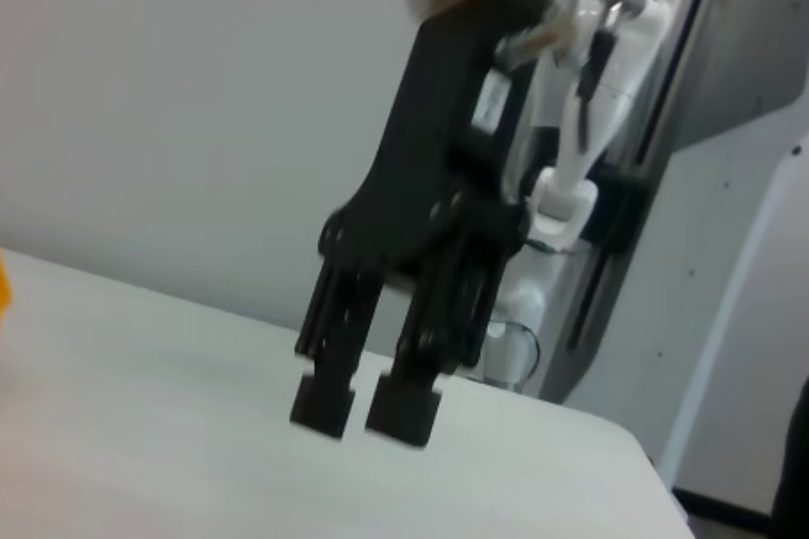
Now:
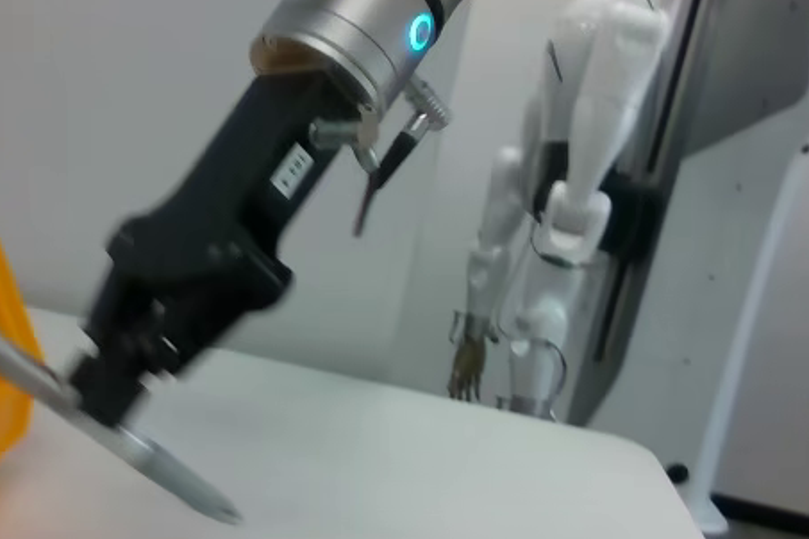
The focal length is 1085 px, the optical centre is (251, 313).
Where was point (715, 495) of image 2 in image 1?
[677, 489]
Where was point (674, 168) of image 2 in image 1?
[663, 161]
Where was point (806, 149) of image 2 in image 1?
[796, 150]
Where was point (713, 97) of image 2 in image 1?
[708, 92]
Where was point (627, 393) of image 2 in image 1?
[598, 384]
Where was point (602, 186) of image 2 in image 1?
[590, 175]
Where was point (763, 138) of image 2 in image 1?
[755, 137]
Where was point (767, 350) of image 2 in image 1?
[738, 352]
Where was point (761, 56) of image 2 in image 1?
[760, 53]
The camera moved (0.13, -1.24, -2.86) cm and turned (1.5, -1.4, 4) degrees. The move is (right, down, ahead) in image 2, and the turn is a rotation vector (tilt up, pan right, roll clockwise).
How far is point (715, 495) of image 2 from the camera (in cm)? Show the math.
Same point in image 1: (677, 489)
Lens distortion: small
With the camera's turn undone = (677, 489) rotated by (-1.5, 1.4, -4) degrees = (722, 489)
Disparity in x = 722 - 715 = 7 px, too small to triangulate
Estimated depth ≈ 263.3 cm
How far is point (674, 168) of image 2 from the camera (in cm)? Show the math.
Same point in image 1: (663, 161)
Lens distortion: small
With the camera's turn undone = (663, 161) rotated by (-1.5, 1.4, -4) degrees = (681, 159)
Disparity in y = 159 - 168 = -9 px, too small to triangulate
Estimated depth ≈ 197.6 cm
